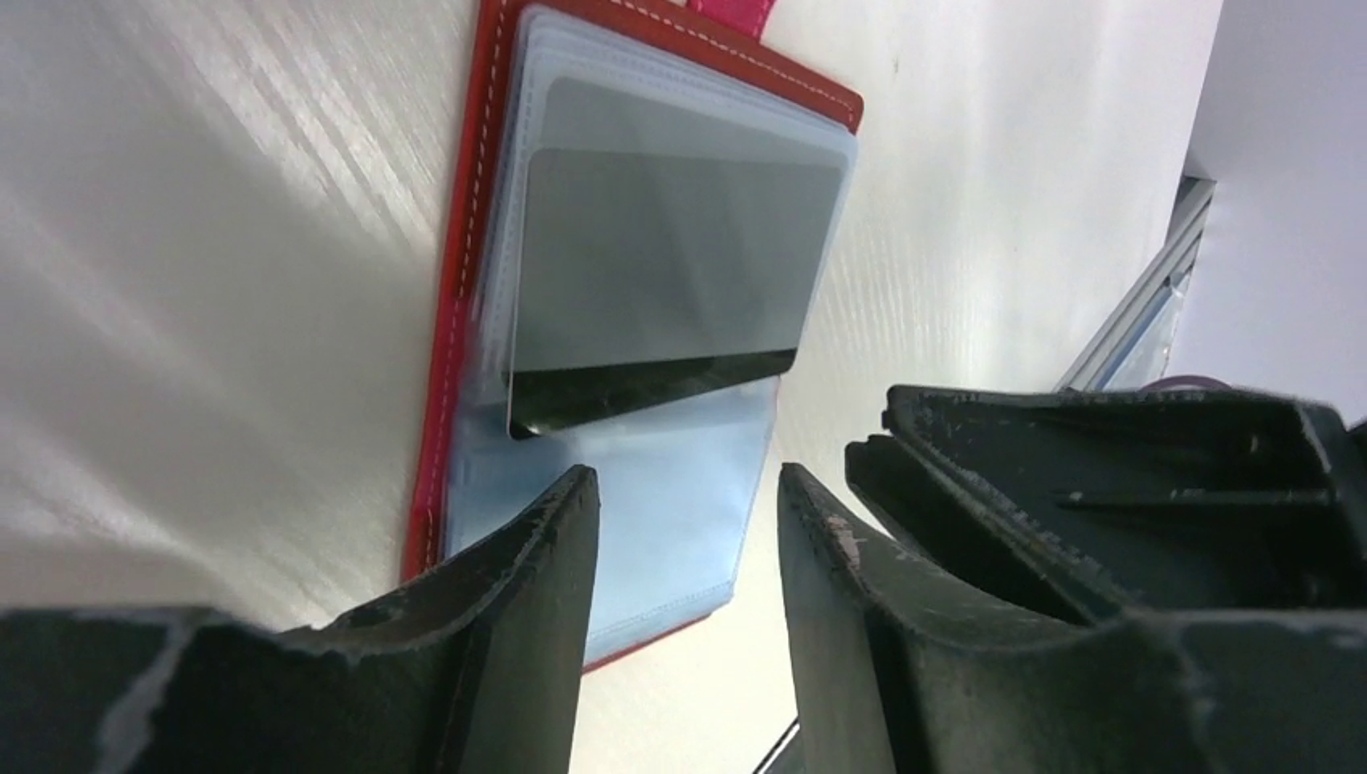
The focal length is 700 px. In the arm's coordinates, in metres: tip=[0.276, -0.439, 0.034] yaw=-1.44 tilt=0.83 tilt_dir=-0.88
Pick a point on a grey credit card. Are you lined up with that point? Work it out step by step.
Grey credit card: at (671, 241)
Where the gripper would land if lowered straight down: (636, 446)
Gap right in the picture ≈ 0.010 m
Gap up in the picture ≈ 0.046 m
Picture right, in the arm's axes = (cos(yaw), sin(yaw)) = (cos(-1.44), sin(-1.44)) = (0.130, -0.991)
Picture up, in the arm's axes = (-sin(yaw), cos(yaw)) = (0.991, 0.130)
Move = gap right · picture right + gap up · picture up = 0.010 · (0.130, -0.991) + 0.046 · (0.991, 0.130) = (0.047, -0.004) m
Target = tip + move = (0.276, -0.439) + (0.047, -0.004) = (0.323, -0.443) m
Distance to move = √(0.047² + (-0.004)²) = 0.047 m
Lined up (within 0.02 m)? 0.047 ≥ 0.02, so no
